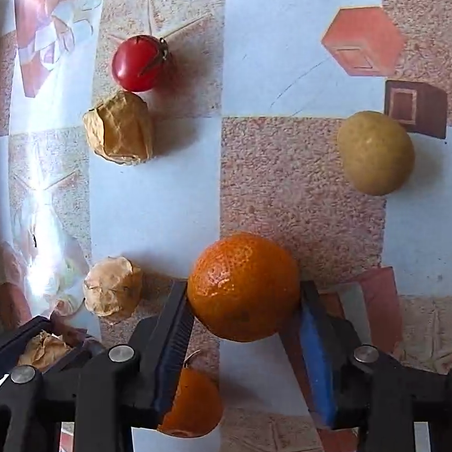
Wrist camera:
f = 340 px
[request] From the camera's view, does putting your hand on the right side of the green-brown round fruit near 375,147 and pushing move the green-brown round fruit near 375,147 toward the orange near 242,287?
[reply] Yes
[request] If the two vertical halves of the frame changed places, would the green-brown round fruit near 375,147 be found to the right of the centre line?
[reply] No
